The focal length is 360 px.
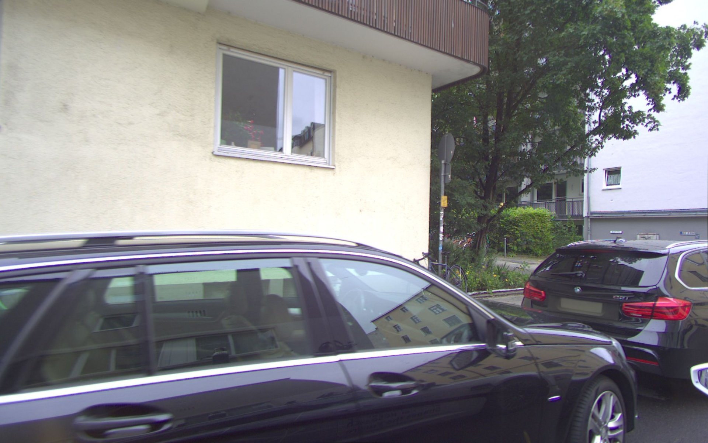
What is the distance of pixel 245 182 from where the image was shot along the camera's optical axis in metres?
5.21

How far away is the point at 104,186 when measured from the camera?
4.37 metres

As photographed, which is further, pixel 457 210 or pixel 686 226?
pixel 686 226

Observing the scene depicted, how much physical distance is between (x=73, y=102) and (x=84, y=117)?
7.3 inches

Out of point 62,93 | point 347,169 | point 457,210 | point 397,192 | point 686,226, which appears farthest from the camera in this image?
point 686,226

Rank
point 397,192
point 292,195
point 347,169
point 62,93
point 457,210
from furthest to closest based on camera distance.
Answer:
point 457,210, point 397,192, point 347,169, point 292,195, point 62,93

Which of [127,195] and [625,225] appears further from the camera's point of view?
[625,225]

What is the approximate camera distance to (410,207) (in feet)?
22.1

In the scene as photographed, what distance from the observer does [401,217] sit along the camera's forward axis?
6637 mm

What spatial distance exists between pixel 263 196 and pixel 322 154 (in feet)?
4.07

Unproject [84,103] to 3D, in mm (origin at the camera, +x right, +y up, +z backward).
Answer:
(-3197, 1359, -4274)

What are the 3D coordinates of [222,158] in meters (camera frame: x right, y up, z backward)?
(-1.86, 0.88, -5.06)

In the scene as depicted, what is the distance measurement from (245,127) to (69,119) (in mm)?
2083

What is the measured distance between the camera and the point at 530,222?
60.2 ft

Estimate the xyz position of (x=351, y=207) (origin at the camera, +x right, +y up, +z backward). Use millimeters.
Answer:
(-94, 264, -6094)

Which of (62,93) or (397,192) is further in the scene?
(397,192)

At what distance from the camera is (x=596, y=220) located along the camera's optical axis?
1919 centimetres

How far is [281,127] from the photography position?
5606mm

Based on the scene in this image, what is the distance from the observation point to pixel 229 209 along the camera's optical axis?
16.8 ft

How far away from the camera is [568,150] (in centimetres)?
879

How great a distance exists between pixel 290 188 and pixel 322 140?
0.97 meters

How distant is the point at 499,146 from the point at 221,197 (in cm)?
625

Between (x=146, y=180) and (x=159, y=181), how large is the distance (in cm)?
14
